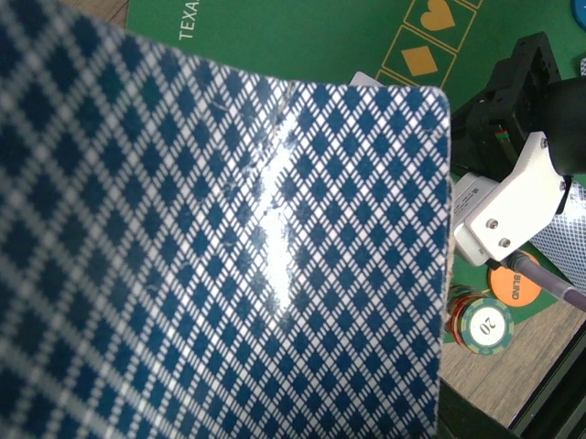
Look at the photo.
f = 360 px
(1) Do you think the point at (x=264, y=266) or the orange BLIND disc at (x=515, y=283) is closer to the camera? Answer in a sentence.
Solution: Depth-wise, of the point at (x=264, y=266) and the orange BLIND disc at (x=515, y=283), the nearer is the point at (x=264, y=266).
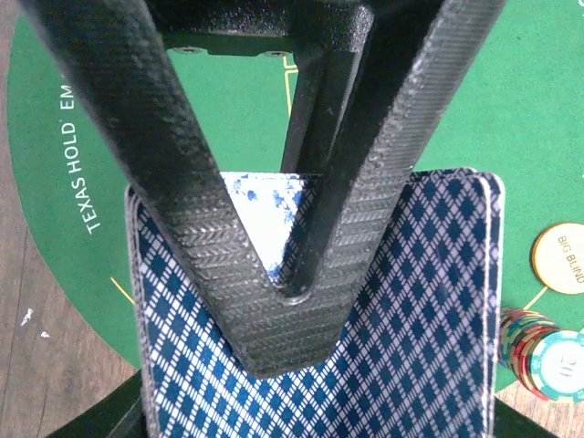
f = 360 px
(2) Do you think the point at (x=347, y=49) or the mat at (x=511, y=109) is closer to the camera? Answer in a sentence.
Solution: Depth-wise, of the point at (x=347, y=49) and the mat at (x=511, y=109), the nearer is the point at (x=347, y=49).
